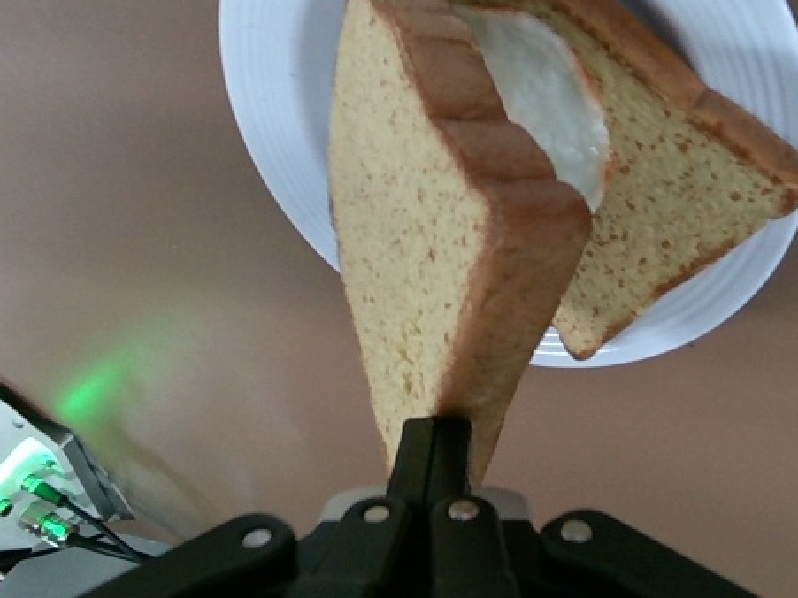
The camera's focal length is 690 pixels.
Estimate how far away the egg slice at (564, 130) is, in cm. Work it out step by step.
True span ~ 6.8 cm
Endpoints: (504, 9), (600, 201)
Span in the image = sqrt((600 - 504)**2 + (201 - 9)**2) = 215 px
Depth = focal length * true span / span in the image = 690 * 6.8 / 215 = 21.8 cm
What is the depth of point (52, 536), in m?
0.71
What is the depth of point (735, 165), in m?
0.20
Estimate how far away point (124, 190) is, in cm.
41.2
